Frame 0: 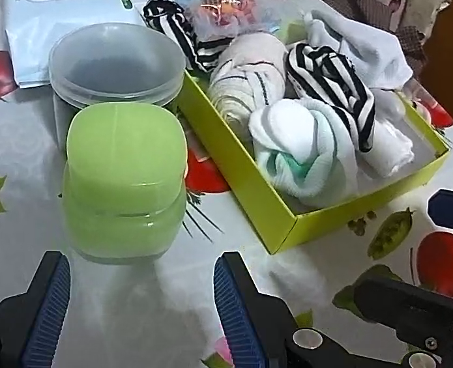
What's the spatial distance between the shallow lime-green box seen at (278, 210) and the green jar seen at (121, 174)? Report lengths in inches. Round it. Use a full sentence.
The straight-line distance between the shallow lime-green box seen at (278, 210) and the green jar seen at (121, 174) is 3 in.
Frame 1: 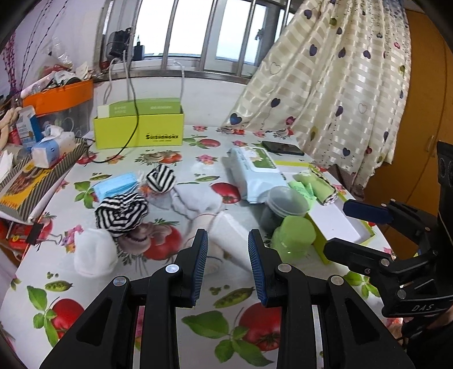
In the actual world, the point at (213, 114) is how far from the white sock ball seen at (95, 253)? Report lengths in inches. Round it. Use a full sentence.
The vector from the point at (213, 114) to the white sock ball seen at (95, 253) has a length of 23 in.
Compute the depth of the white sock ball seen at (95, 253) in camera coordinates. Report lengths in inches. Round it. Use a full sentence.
Along the camera's viewing axis, the white sock ball seen at (95, 253) is 6 in out.
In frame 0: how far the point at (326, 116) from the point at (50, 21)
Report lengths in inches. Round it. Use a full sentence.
The vector from the point at (326, 116) to the point at (50, 21) has a length of 6 in.
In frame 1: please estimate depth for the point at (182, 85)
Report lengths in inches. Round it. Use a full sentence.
The point at (182, 85) lies at roughly 21 in from the camera.
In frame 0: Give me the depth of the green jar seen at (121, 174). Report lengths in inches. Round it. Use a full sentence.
The estimated depth of the green jar seen at (121, 174) from the camera is 5 in.
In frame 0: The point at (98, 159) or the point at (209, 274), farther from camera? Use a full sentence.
Of the point at (98, 159) and the point at (209, 274), the more distant from the viewpoint is the point at (209, 274).
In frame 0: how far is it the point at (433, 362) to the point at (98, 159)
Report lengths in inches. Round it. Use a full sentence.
A string stretched from the point at (433, 362) to the point at (98, 159) would measure 5 in.
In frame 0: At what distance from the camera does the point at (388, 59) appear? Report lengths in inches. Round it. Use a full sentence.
From where the picture was taken, the point at (388, 59) is about 9 in away.
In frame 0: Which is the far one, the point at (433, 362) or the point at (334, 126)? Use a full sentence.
Of the point at (433, 362) and the point at (334, 126), the more remote from the camera is the point at (334, 126).
